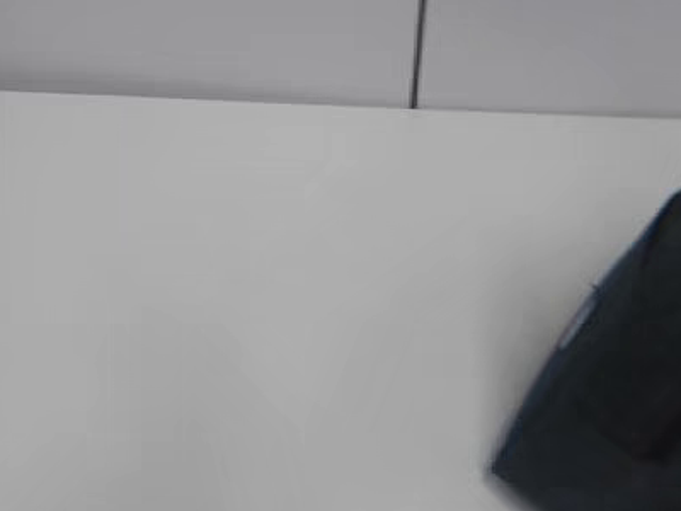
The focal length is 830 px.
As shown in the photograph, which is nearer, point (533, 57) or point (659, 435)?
point (659, 435)

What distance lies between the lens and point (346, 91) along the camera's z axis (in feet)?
2.522

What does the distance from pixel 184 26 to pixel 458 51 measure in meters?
0.238

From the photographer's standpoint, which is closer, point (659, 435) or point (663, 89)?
point (659, 435)

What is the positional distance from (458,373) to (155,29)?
41.1 centimetres

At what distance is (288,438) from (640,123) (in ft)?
1.623

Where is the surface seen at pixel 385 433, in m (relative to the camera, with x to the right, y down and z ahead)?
(0.026, 0.102, 0.476)

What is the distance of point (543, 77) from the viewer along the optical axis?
0.767m

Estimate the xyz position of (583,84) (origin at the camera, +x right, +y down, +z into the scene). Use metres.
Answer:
(0.227, -0.161, 0.773)

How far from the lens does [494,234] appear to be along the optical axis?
2.069 feet

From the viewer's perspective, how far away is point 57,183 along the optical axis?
65.4 centimetres

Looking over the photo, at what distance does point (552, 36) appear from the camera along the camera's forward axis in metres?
0.742

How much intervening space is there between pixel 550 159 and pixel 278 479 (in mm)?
402

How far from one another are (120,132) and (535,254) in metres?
0.356

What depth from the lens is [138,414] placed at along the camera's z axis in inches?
18.93

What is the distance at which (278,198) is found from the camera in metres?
0.652

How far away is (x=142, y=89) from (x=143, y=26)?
6.0 cm

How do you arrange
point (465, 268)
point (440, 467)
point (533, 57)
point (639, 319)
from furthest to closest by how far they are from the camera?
point (533, 57)
point (465, 268)
point (440, 467)
point (639, 319)

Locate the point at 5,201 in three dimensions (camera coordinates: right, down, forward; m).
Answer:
(-0.239, -0.038, 0.632)

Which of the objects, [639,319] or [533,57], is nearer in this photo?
[639,319]

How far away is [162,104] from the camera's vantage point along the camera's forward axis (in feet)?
2.483

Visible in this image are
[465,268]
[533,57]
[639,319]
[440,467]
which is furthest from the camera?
[533,57]

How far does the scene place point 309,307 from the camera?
0.556 metres
